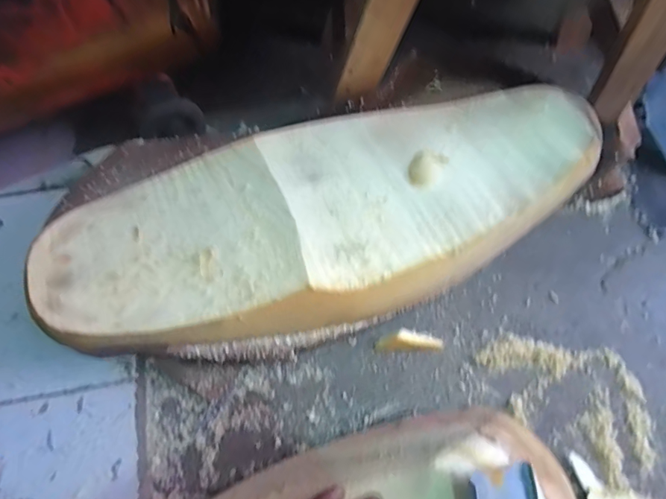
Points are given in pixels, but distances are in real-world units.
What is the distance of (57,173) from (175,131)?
192 mm

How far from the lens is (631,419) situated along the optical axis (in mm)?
525

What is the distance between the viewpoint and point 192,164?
0.549 meters

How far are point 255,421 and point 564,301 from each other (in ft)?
1.406

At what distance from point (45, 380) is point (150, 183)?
10.74 inches

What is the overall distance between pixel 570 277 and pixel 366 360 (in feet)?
0.995

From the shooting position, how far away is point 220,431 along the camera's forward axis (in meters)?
0.516

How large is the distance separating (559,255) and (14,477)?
2.380 ft

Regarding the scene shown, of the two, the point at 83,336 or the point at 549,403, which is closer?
the point at 83,336

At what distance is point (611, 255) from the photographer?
62.1 cm

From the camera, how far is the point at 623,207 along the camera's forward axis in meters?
0.650

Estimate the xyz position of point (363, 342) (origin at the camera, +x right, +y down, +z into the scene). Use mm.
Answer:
(39, 120, 562)

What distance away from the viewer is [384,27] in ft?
1.668

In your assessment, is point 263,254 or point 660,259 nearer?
point 263,254

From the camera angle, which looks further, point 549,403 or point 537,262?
point 537,262

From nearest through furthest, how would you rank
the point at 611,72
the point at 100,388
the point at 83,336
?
1. the point at 83,336
2. the point at 100,388
3. the point at 611,72

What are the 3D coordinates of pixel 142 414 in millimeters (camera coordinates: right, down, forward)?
(-229, 198, 518)

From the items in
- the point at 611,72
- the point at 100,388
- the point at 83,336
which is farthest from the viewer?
the point at 611,72

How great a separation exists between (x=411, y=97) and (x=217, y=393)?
49.2 cm

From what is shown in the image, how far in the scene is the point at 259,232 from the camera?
1.668 ft

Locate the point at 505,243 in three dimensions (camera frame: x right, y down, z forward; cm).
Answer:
(21.9, -0.7, 56.2)

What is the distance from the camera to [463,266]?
54.6cm

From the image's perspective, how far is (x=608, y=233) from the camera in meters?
0.635
